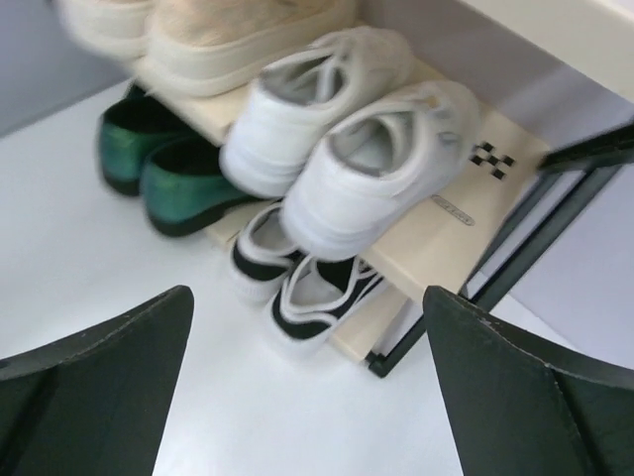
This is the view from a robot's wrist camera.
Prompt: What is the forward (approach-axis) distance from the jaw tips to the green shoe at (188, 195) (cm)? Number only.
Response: 24.9

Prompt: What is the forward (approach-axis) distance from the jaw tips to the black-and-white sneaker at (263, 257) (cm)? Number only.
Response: 17.8

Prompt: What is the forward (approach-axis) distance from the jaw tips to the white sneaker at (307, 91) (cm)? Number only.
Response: 18.7

